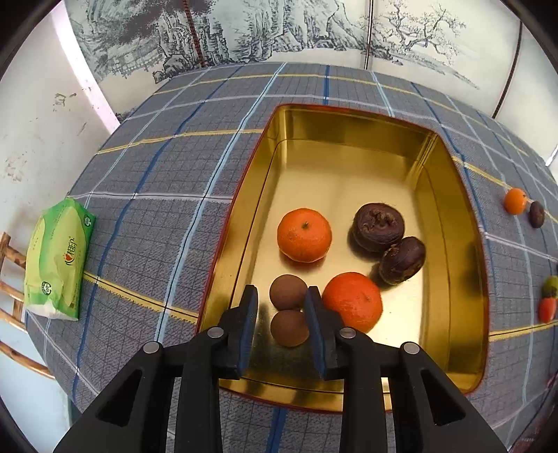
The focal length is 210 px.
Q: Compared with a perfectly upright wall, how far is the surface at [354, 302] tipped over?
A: 83 degrees
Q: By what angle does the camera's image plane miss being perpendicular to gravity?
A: 31 degrees
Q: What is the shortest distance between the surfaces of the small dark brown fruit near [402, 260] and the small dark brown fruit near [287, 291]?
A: 2 inches
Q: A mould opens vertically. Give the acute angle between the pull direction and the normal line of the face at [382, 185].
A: 2 degrees
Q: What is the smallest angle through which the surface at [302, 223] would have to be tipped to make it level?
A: 2 degrees
